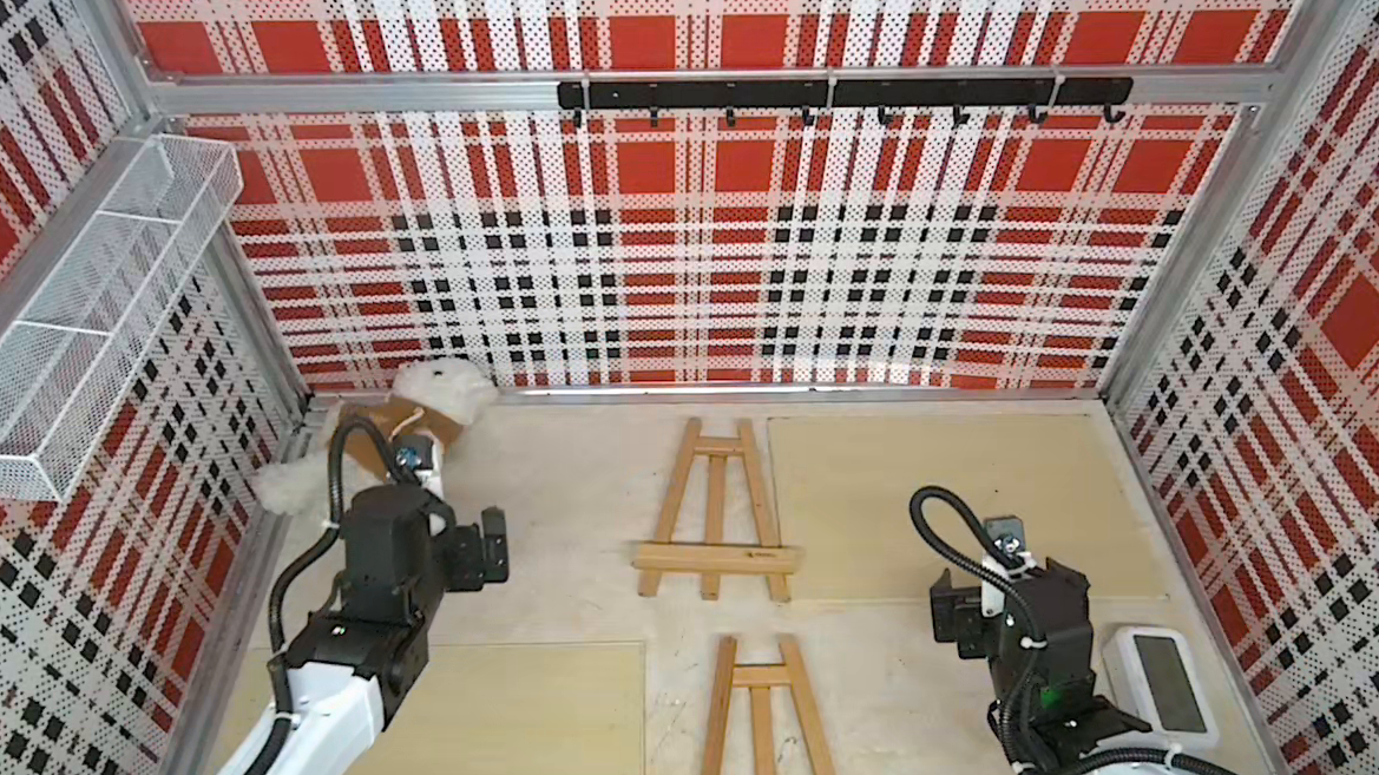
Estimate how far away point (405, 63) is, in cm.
90.8
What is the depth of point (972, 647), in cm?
81.6
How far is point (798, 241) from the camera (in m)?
1.103
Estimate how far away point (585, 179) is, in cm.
102.4
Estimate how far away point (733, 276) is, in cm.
114.4
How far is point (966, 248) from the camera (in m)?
1.115
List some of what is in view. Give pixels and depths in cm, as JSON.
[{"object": "black hook rail", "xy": [884, 93], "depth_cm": 90.1}]
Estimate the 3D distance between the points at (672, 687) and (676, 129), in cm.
62.3
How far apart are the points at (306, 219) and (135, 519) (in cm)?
40.4
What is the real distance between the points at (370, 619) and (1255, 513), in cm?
95.6
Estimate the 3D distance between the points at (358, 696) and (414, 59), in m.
0.676
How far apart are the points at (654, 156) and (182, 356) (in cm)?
59.7
